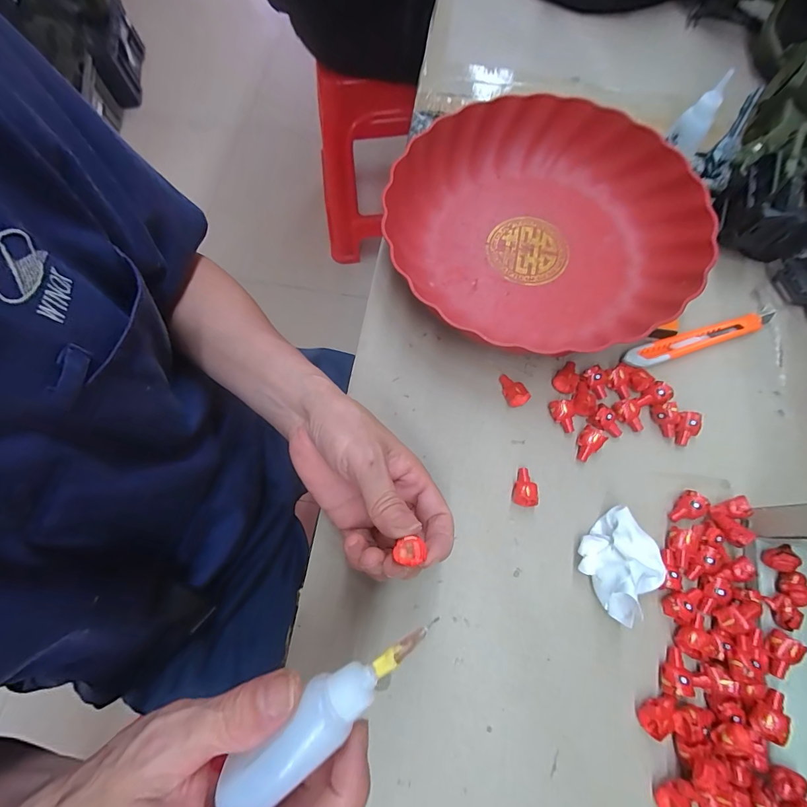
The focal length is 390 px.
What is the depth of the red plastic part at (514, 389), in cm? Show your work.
Edge pixels: (502, 374), (518, 407)
Real span across the view: about 2.8 cm
Apparent span = sqrt((518 - 502)^2 + (407 - 374)^2) = 37 px
Depth = focal length * real span / apparent span = 390 * 2.8 / 37 = 29.5 cm
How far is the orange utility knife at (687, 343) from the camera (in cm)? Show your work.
Edge pixels: (622, 363), (774, 314)
Real span across the view: about 12.7 cm
Apparent span = sqrt((774 - 622)^2 + (363 - 314)^2) = 160 px
Depth = focal length * real span / apparent span = 390 * 12.7 / 160 = 31.0 cm
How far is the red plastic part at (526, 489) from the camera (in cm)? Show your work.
Edge pixels: (524, 467), (524, 507)
Real span across the view: about 2.9 cm
Apparent span = 507 - 467 = 40 px
Depth = focal length * real span / apparent span = 390 * 2.9 / 40 = 28.3 cm
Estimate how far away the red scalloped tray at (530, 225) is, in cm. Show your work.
Edge pixels: (382, 225), (717, 225)
Real span across the view: about 28.0 cm
Apparent span = 717 - 382 = 335 px
Depth = focal length * real span / apparent span = 390 * 28.0 / 335 = 32.6 cm
